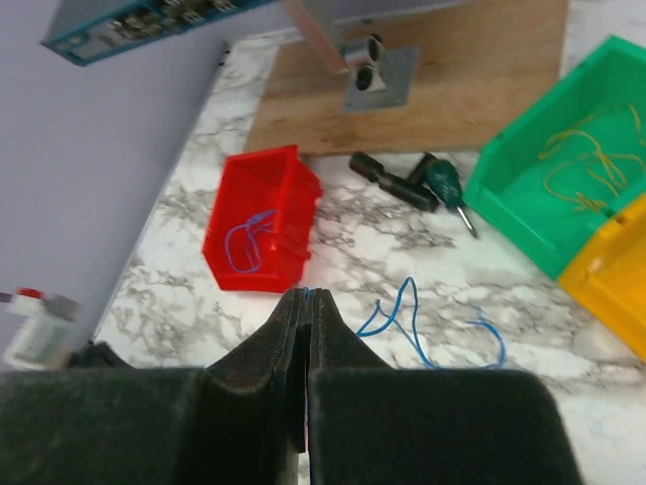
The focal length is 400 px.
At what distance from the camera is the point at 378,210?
19.34 inches

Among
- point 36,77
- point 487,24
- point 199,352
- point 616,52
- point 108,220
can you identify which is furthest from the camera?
point 108,220

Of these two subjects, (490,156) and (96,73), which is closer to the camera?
(490,156)

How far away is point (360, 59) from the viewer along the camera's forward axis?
1.615 feet

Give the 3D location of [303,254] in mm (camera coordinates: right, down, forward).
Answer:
(-28, 12, 499)

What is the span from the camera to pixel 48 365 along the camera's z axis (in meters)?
0.292

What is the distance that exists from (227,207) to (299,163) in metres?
0.120

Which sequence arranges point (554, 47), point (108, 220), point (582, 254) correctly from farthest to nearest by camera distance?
point (108, 220), point (554, 47), point (582, 254)

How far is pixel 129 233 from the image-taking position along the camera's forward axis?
0.761m

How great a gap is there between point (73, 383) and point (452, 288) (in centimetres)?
41.2

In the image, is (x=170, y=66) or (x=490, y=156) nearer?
(x=490, y=156)

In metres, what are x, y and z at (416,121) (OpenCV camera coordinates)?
(0.113, -0.153, 0.493)

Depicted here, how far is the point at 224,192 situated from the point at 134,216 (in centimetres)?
32.7

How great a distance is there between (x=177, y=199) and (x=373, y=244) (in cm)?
40.4

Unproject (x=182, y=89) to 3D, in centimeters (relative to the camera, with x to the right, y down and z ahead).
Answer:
(-28.9, -31.2, 79.1)

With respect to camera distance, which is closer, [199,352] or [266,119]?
[199,352]

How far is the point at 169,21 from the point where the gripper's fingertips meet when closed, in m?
0.300

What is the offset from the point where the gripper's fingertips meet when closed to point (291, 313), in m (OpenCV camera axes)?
(-0.004, 0.000, -0.037)

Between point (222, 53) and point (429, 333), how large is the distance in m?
0.740

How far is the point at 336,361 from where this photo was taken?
0.260ft

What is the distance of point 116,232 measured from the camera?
742mm

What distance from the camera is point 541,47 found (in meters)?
0.442

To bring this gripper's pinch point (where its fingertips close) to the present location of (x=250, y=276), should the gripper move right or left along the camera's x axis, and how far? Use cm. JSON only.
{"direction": "left", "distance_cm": 8.7}

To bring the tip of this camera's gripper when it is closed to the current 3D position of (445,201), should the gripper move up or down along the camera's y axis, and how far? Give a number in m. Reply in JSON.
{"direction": "up", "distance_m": 0.066}

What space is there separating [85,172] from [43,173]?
62mm

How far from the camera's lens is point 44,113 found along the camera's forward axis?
617 millimetres

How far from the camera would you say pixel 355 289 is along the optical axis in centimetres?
47.0
